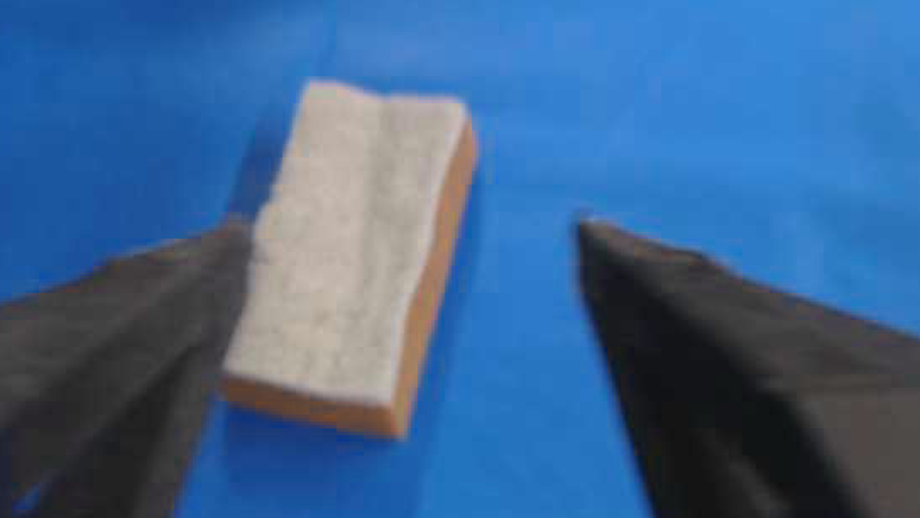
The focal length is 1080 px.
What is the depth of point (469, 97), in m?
0.361
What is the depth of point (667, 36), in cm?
36.7
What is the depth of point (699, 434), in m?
0.132
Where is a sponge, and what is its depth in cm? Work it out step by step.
Position in the image: (354, 249)
Edge pixels: (311, 422), (388, 98)
Size in pixels = sqrt((388 - 311)^2 + (422 - 98)^2) = 333 px
Real size ≈ 9.4 cm
Depth = focal length * real size / size in pixels = 1080 * 9.4 / 333 = 30.5 cm
